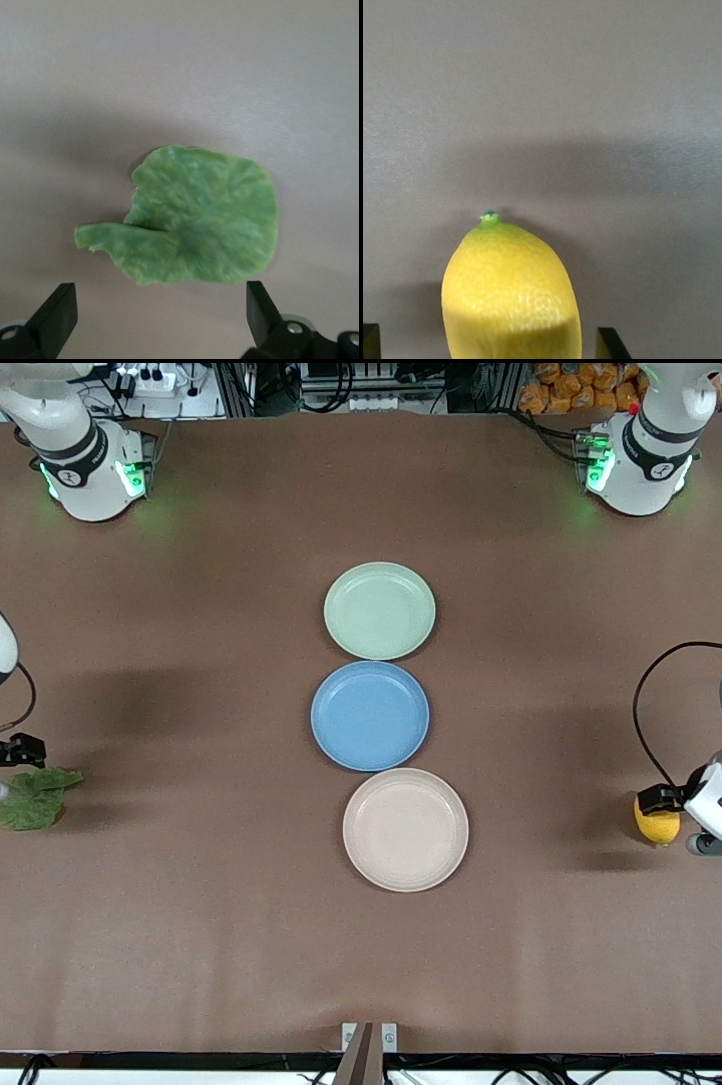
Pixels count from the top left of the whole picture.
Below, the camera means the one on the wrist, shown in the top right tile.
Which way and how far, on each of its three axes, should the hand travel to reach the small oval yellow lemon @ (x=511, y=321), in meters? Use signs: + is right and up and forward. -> [+0.01, +0.02, -0.02]
